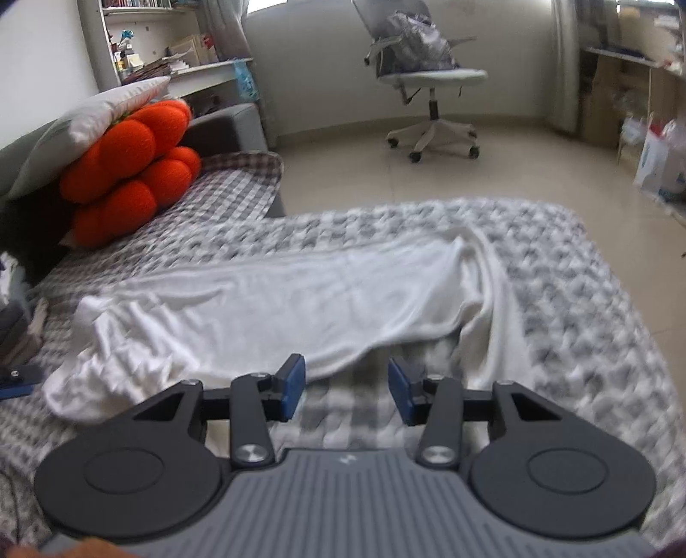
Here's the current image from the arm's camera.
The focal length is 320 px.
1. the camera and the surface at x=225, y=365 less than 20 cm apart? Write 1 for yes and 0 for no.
0
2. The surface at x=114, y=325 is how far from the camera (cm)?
30.8 cm
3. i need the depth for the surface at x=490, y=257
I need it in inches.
11.2 in
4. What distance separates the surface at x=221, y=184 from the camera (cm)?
69.3 cm
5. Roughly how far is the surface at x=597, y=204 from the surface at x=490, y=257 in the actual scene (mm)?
1294 mm
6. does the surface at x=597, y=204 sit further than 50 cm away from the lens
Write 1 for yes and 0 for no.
1
